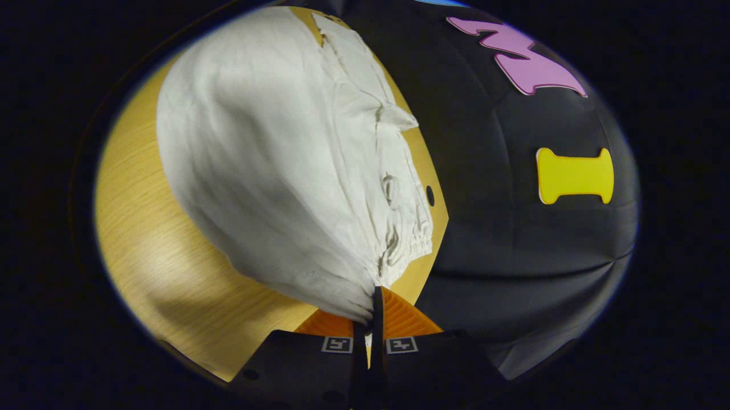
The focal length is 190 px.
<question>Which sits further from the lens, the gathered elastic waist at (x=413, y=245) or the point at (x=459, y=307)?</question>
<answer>the point at (x=459, y=307)</answer>
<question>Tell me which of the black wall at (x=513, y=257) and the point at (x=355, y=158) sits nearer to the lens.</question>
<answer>the point at (x=355, y=158)</answer>
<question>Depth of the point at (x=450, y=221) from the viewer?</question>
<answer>about 57.8 cm</answer>
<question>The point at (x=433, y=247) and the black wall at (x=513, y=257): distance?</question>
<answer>about 33.1 cm</answer>
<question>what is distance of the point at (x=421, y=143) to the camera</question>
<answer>about 46.9 cm</answer>
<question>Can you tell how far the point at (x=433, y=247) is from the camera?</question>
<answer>about 37.2 cm</answer>
